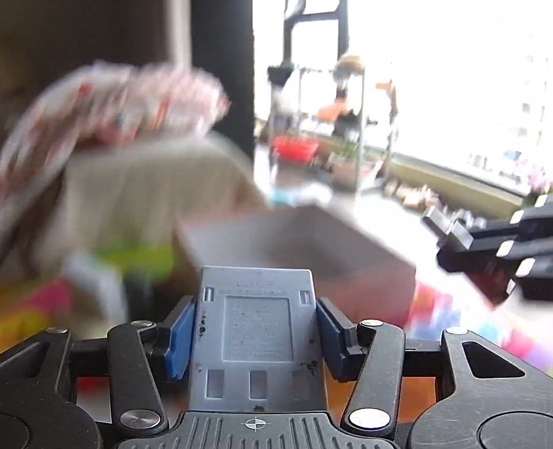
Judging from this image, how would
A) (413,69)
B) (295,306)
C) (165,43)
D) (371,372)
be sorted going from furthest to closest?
(413,69) → (165,43) → (295,306) → (371,372)

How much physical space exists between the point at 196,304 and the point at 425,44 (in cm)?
263.0

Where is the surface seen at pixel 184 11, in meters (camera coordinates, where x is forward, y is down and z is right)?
(0.763, -0.480, -0.202)

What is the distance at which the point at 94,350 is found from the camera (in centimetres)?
8.5

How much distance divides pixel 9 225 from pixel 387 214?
1901 millimetres

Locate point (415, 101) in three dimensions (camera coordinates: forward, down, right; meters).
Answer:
(2.422, -0.821, 0.951)

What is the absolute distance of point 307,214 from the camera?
513 millimetres

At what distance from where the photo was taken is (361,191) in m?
2.367

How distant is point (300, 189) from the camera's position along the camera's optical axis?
240.9 cm

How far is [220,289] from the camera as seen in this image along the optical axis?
0.432 ft

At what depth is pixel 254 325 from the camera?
4.85 inches

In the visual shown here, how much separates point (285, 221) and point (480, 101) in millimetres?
2151

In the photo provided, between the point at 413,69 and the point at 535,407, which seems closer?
the point at 535,407

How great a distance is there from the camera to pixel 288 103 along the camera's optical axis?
2.792 m

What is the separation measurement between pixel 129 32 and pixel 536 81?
2.111m

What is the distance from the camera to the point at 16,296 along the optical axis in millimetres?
376

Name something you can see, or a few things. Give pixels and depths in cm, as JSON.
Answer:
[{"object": "white plastic power strip", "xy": [257, 334], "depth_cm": 12.0}]

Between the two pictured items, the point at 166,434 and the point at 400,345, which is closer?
the point at 166,434
